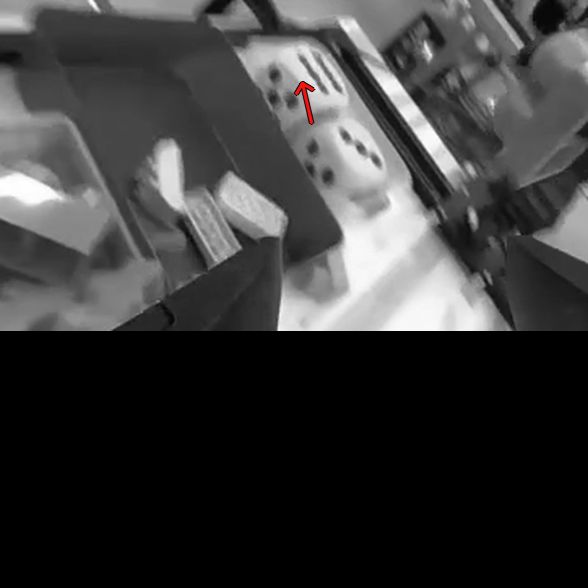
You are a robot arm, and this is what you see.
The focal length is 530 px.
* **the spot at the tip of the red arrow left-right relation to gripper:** Left.
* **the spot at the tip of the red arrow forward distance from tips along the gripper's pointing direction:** 43.8 centimetres.
